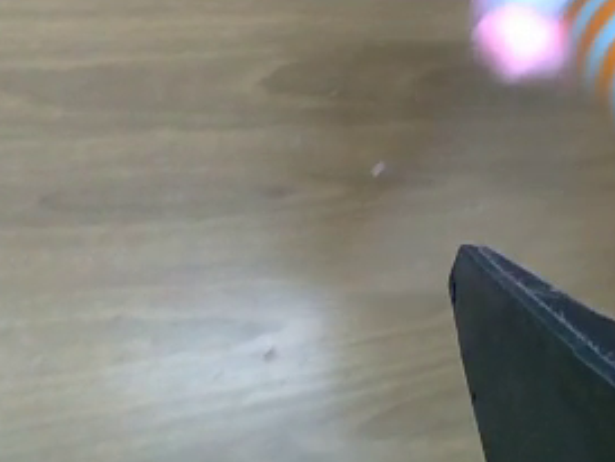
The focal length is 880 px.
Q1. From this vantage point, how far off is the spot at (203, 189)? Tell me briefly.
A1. 20.1 inches, roughly.

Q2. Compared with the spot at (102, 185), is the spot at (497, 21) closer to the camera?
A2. yes

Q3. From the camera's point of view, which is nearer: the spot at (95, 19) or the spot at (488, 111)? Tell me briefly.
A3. The spot at (95, 19) is nearer the lens.

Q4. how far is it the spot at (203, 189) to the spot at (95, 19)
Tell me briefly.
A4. roughly 4.8 inches

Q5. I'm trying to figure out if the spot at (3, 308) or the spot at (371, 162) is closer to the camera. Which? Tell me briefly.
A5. the spot at (3, 308)

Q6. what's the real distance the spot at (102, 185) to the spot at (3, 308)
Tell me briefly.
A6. Around 3.4 inches.

